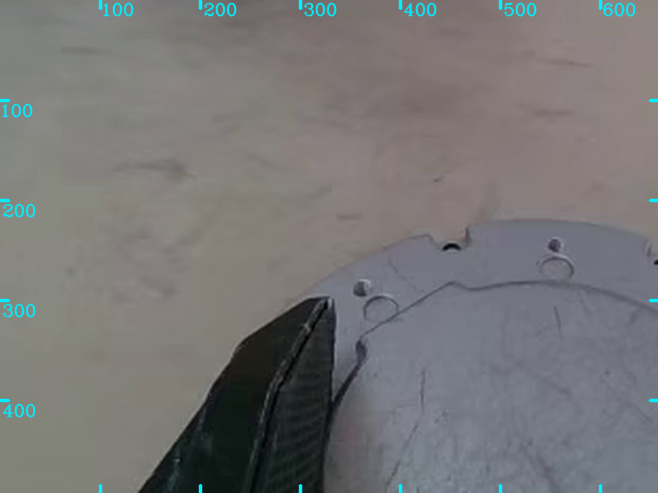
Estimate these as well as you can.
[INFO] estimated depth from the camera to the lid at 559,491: 8.8cm
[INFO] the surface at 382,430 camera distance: 9.7cm
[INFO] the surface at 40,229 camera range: 17.2cm
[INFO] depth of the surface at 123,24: 22.0cm
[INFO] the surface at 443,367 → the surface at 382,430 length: 1.1cm
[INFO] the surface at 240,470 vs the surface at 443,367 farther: the surface at 443,367
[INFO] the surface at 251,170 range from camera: 17.8cm
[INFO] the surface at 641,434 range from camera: 9.1cm
